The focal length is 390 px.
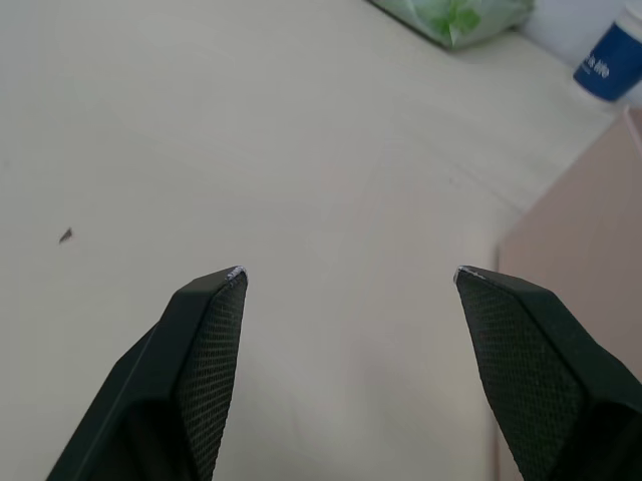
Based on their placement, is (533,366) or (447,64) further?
(447,64)

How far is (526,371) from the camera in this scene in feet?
0.230

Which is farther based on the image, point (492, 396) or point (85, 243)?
point (85, 243)

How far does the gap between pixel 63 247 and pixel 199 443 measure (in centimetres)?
11.6

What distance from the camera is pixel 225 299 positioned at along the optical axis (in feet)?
0.276

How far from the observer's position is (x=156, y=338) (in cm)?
6.6

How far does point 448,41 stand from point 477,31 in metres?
0.037

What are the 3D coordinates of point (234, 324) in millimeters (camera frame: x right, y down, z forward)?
(-20, 20, 91)

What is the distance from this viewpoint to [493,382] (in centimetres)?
8.4

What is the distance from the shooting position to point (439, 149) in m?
0.285

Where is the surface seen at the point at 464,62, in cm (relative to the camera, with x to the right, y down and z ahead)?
(15.4, -19.0, 42.0)

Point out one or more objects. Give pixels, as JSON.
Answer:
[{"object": "tub wall", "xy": [588, 302]}]

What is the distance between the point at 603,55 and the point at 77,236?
56.4cm

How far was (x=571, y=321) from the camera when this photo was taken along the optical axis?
0.068m

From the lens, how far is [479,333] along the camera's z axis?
3.61 inches

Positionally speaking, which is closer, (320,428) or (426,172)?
(320,428)

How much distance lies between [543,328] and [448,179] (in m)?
0.212

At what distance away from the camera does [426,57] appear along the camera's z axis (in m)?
0.394
